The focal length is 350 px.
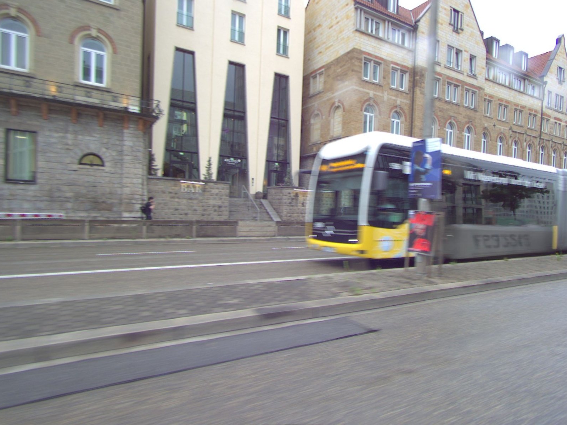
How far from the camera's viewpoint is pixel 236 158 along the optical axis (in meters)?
26.8

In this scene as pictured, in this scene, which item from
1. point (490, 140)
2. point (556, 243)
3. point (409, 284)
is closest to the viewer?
point (409, 284)

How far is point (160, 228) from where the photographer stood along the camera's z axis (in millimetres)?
15424

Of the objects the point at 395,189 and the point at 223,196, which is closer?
the point at 395,189

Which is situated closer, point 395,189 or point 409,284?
point 409,284

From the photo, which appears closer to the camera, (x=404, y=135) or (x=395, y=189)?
(x=395, y=189)

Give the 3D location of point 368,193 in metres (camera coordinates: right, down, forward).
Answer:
(2.84, -0.61, 11.64)

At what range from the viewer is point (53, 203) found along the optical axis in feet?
54.7

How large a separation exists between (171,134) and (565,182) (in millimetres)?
22139

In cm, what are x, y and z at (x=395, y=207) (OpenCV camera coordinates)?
(286, -12, 884)

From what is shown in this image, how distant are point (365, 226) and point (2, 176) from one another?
1615 centimetres

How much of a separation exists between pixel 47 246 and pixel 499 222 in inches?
599

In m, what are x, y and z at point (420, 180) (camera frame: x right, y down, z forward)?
(2.86, -0.64, 7.21)

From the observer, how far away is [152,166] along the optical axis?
20.4 meters

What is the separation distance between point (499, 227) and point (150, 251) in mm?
11276

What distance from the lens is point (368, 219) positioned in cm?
911

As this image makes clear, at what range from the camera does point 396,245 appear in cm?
877

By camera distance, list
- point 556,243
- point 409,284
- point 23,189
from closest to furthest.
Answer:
point 409,284 → point 556,243 → point 23,189

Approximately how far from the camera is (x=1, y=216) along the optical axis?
1283cm

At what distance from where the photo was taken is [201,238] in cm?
1584

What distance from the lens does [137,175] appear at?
18158mm

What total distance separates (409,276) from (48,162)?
668 inches

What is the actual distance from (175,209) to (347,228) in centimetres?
1313
